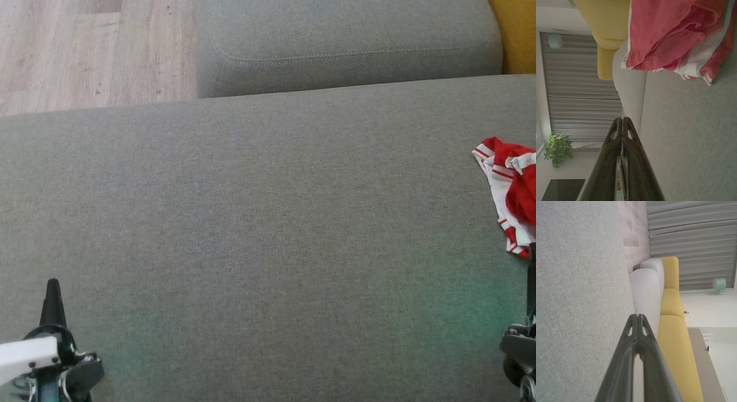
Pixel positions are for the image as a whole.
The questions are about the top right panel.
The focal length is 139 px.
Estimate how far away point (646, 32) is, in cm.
16.2
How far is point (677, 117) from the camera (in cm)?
21.0
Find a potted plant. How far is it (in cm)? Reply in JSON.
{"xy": [557, 148], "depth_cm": 327.0}
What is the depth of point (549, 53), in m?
3.34
